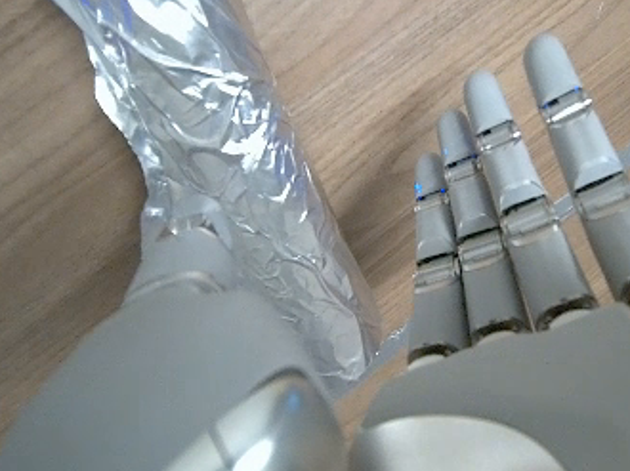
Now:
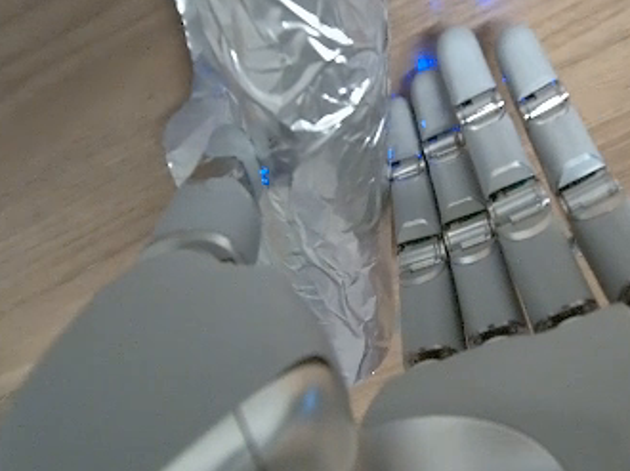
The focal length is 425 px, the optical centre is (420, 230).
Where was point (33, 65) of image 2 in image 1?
[31, 208]
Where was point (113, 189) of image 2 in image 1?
[93, 295]
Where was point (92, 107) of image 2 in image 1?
[76, 230]
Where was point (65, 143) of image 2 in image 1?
[54, 264]
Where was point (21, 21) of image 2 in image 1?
[25, 178]
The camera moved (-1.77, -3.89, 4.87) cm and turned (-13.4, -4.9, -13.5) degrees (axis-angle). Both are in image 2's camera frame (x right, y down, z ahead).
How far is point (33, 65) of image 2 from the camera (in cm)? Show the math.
Same point in image 1: (31, 208)
Lens distortion: small, but non-square pixels can throw off triangulation
Estimated depth ≈ 12.4 cm
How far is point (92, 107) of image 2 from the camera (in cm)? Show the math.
Same point in image 1: (76, 230)
Lens distortion: small, but non-square pixels can throw off triangulation
Estimated depth ≈ 13.4 cm
